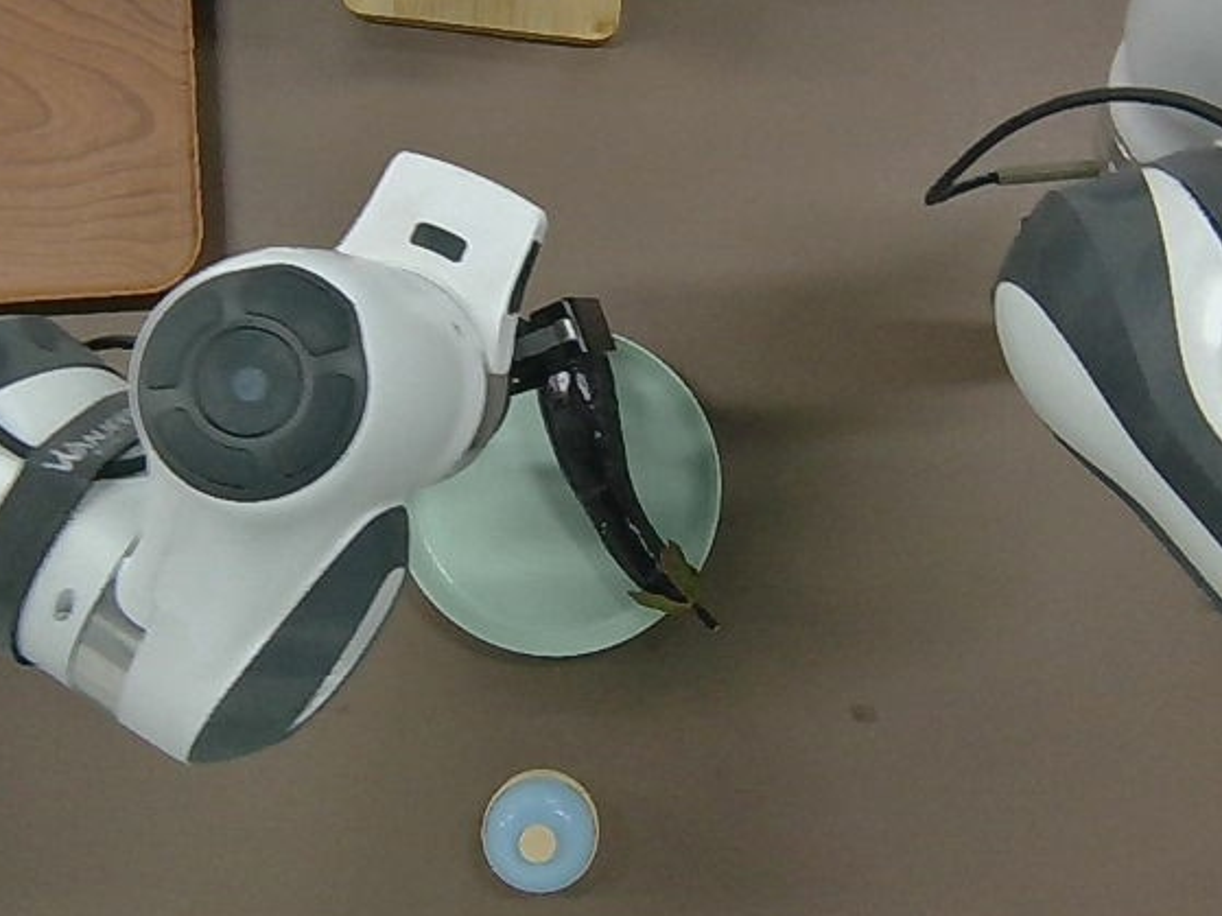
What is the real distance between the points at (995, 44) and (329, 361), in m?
0.57
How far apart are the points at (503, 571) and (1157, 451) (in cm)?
45.3
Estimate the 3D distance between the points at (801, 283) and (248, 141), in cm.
33.0
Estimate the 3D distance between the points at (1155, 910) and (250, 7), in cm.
72.6
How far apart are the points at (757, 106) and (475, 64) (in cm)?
16.6
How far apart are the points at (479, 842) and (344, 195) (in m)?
0.37
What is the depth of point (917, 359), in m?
0.85
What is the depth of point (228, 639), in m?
0.47
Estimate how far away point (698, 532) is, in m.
0.83
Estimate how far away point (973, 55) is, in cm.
87.4
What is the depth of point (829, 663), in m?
0.84
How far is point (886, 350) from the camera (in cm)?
85.4
